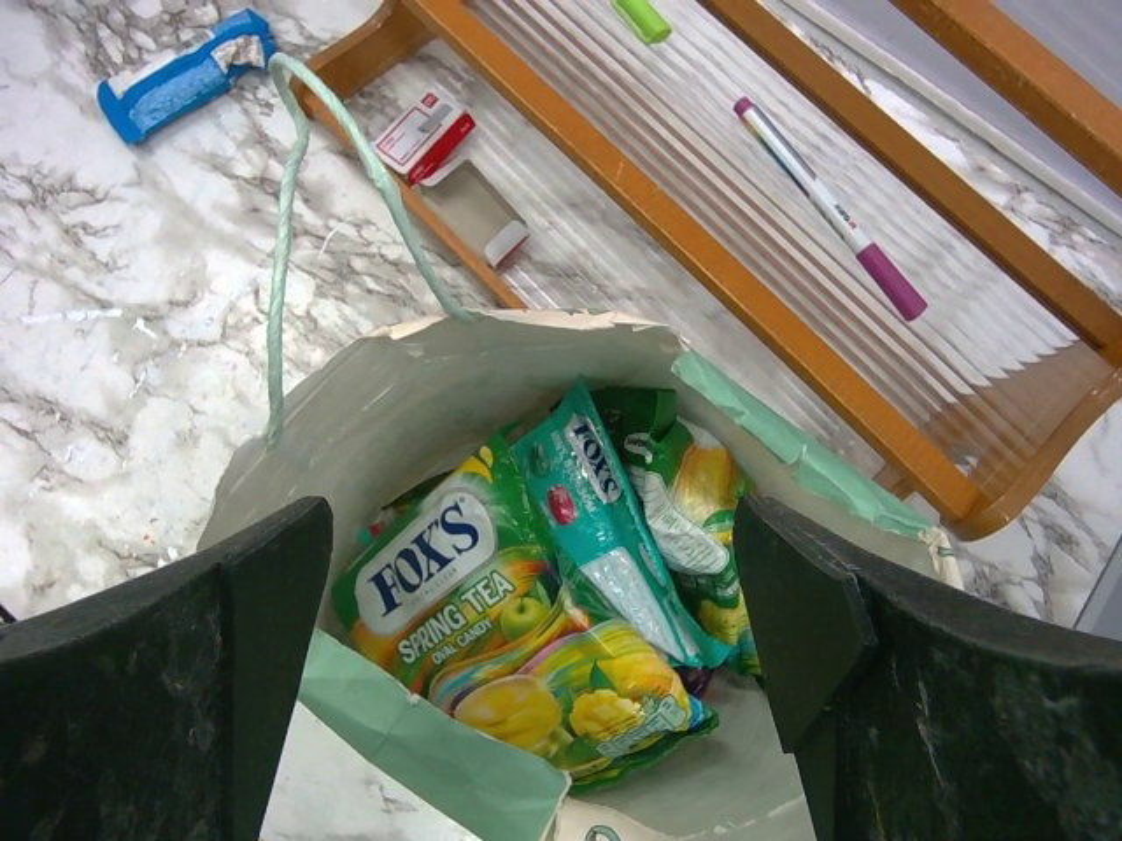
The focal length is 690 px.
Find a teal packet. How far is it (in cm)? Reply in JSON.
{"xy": [605, 517], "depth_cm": 30.6}
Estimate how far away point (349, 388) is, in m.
0.223
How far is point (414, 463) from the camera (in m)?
0.364
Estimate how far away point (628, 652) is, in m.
0.270
